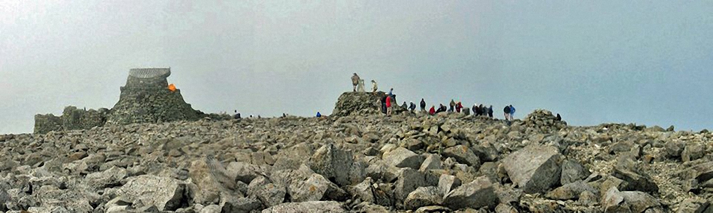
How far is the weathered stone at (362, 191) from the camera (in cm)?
675.0
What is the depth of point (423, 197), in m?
6.598
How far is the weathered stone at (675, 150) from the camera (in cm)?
1003.1
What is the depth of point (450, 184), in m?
6.883
